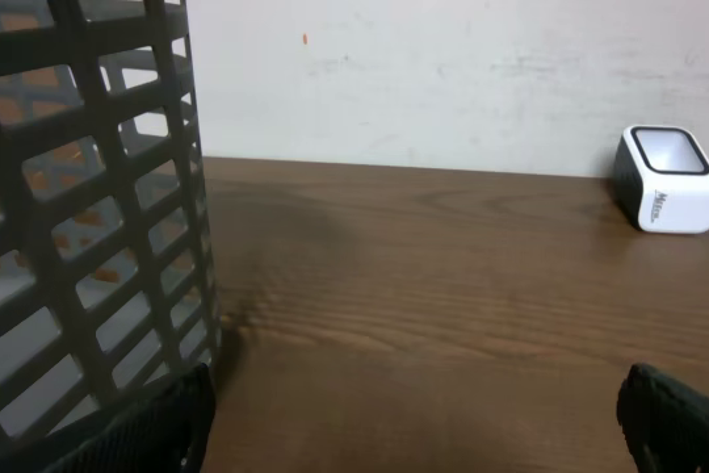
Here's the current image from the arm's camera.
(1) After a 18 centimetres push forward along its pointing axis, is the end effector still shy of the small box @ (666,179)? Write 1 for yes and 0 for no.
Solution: 1
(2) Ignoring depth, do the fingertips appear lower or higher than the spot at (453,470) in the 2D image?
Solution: In the 2D image, the fingertips appear higher than the spot at (453,470).
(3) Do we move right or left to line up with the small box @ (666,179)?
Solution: I'm going with right.
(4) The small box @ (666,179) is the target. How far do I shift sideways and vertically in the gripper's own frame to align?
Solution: You'd move 26.1 centimetres to the right and 6.7 centimetres down.
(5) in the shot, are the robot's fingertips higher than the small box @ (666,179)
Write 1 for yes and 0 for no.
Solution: 0.
